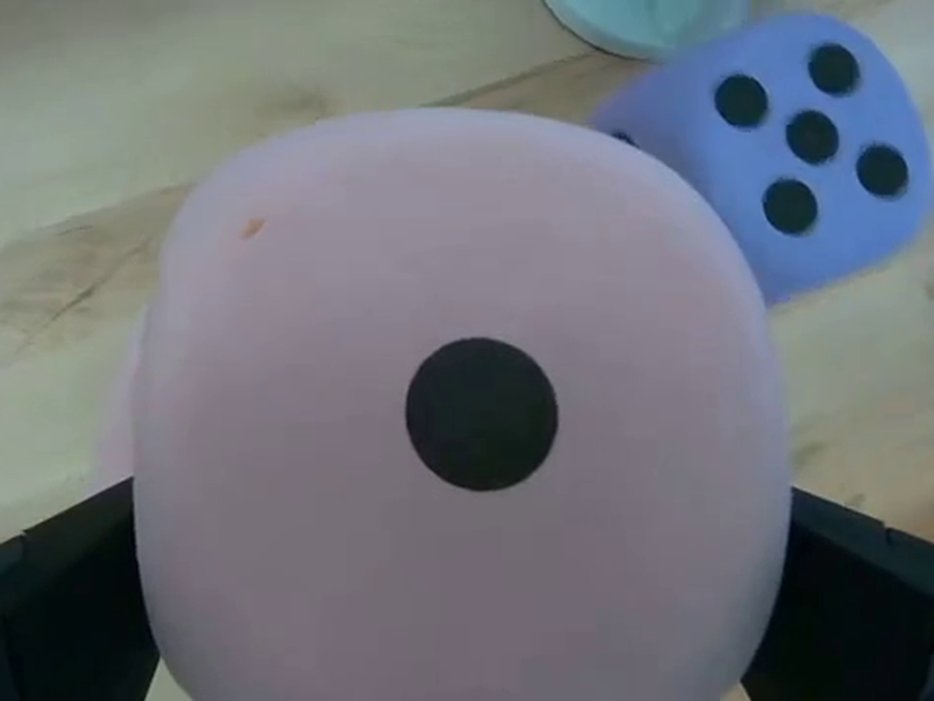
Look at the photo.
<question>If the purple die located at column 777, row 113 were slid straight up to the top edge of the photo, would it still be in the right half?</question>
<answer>yes</answer>
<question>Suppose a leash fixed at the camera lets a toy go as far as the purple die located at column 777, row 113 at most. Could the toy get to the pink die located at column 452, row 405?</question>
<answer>yes</answer>
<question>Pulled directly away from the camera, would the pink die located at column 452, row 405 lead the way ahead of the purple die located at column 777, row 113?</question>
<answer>no</answer>
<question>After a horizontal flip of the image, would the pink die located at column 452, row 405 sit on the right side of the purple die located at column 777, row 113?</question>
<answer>yes</answer>
